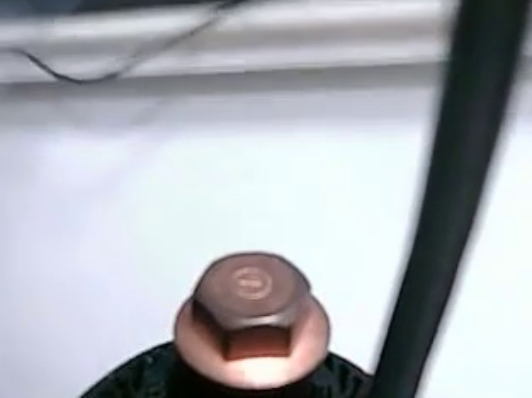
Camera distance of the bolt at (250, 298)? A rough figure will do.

About 0.11 m

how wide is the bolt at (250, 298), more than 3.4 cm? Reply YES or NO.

NO

